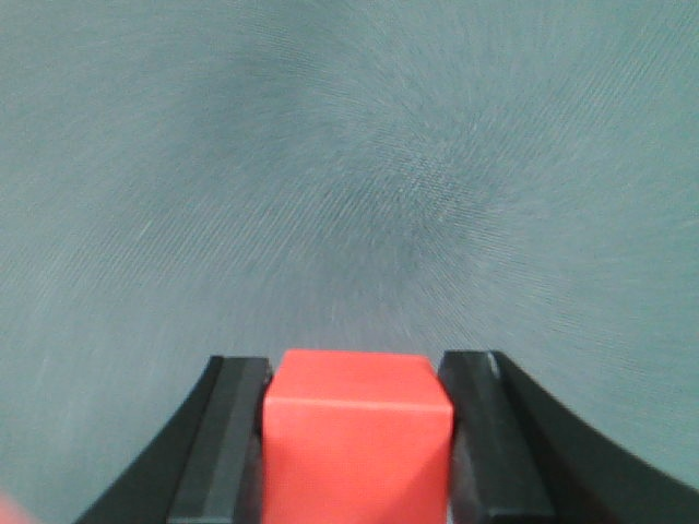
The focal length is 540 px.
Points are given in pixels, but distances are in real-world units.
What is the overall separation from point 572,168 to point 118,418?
0.218m

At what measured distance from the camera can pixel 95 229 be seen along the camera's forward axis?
239 millimetres

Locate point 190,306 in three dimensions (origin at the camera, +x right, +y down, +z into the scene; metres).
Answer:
(-0.068, 0.027, 0.232)

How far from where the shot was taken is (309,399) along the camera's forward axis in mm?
95

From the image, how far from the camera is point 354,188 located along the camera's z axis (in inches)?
9.16

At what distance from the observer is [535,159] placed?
0.751ft

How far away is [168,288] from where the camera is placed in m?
0.234

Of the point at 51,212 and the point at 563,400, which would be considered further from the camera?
the point at 51,212

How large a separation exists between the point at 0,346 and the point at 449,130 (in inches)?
8.50

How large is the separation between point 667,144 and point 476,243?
0.089m

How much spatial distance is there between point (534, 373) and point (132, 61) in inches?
8.71

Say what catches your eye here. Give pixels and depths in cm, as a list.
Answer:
- magnetic block (356, 436): 9.5 cm

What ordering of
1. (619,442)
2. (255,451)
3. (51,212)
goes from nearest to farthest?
(255,451) → (619,442) → (51,212)

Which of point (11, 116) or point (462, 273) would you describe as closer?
point (462, 273)

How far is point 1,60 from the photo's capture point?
250mm

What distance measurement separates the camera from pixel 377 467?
0.316 feet

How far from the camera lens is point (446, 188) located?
230 millimetres

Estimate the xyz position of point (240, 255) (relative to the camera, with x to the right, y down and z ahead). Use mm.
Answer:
(-47, 5, 233)
